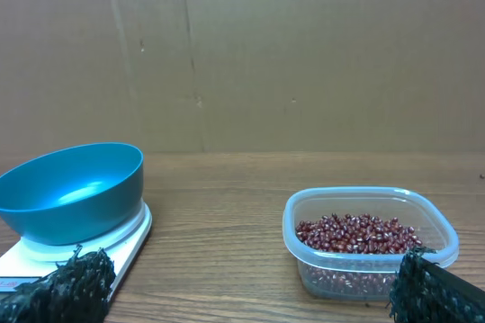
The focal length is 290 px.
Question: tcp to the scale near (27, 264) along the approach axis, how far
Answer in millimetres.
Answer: Approximately 173 mm.

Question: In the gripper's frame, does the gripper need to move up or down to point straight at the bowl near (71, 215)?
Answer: Down.

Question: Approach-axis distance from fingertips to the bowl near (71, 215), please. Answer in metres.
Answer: Approximately 0.173 m.

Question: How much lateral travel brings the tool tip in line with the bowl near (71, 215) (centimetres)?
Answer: Left by 19.1 cm.

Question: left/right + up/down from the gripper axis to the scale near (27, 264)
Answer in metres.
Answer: Left by 0.259 m, then down by 0.169 m.

